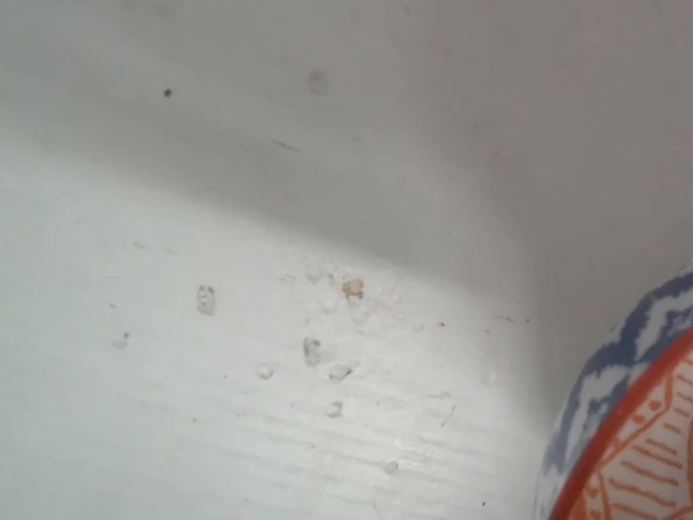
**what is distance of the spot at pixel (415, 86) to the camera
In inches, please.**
5 in

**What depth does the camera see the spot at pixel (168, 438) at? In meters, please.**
0.15 m

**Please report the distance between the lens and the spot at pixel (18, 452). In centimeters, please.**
15 cm

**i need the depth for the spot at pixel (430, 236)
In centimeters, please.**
13 cm

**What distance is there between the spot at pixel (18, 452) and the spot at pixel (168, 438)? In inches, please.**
1 in

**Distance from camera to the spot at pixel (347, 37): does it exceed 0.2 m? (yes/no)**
No

